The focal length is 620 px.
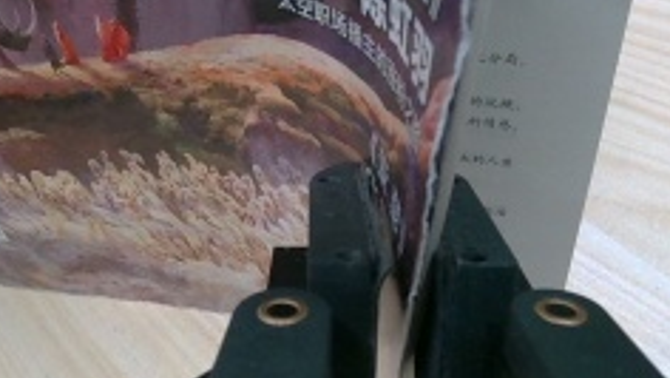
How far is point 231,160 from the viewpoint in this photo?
13.3 centimetres

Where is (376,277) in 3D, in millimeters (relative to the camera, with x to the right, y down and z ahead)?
(5, 11, 81)

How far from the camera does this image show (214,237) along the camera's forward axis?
16.1 centimetres

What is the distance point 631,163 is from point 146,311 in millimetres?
165

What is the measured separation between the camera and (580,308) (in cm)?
7.2

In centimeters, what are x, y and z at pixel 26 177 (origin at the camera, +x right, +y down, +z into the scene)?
(-8.2, -0.3, 16.2)

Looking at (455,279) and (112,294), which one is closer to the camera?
(455,279)

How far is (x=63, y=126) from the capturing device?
140mm

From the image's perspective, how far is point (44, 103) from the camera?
133 mm

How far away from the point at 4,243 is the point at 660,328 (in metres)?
0.189

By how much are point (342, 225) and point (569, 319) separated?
0.102 feet

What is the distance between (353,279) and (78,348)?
13.9cm

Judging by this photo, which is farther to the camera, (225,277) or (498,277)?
(225,277)

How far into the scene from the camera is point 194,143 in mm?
133

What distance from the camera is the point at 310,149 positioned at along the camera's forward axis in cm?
11.5

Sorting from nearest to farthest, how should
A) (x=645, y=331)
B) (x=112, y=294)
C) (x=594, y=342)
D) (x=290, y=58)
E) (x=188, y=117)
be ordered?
(x=594, y=342) → (x=290, y=58) → (x=188, y=117) → (x=645, y=331) → (x=112, y=294)

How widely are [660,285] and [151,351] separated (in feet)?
0.483

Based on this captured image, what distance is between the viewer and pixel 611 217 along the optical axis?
193 millimetres

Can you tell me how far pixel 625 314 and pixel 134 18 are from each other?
0.147 meters

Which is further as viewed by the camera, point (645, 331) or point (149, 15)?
point (645, 331)

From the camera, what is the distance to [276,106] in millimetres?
110

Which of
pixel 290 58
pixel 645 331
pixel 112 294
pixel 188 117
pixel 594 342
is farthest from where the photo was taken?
pixel 112 294

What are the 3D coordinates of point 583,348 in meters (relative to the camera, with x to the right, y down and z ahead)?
(0.026, 0.017, 0.065)
